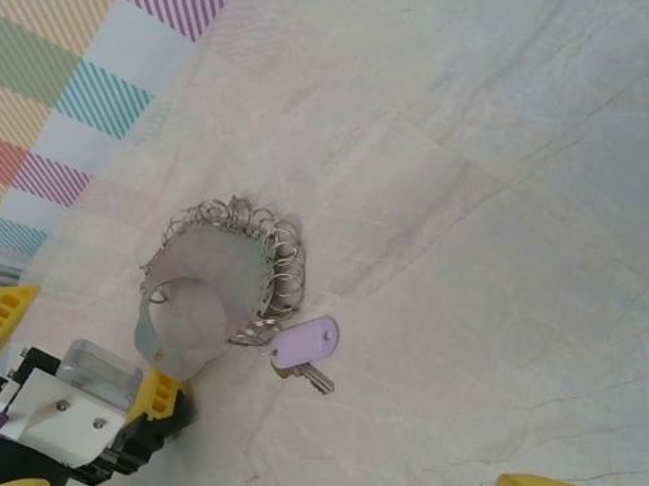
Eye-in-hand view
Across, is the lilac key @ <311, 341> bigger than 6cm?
No
